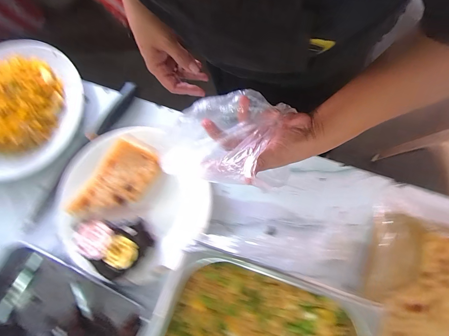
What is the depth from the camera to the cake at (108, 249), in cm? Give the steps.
Opposite edges: (72, 240), (154, 240)
Real size parallel to the image plane ≈ 12.4 cm
Size in the image = 154 - 72 = 82 px
Focal length ≈ 250 px
Depth = focal length × real size / size in the image = 250 × 12.4 / 82 = 37.8 cm
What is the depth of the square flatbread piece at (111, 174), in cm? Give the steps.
Opposite edges: (140, 141), (82, 218)
Real size parallel to the image plane ≈ 16.0 cm
Size in the image = √((140 - 82)² + (218 - 141)²) = 96 px
Depth = focal length × real size / size in the image = 250 × 16.0 / 96 = 41.7 cm
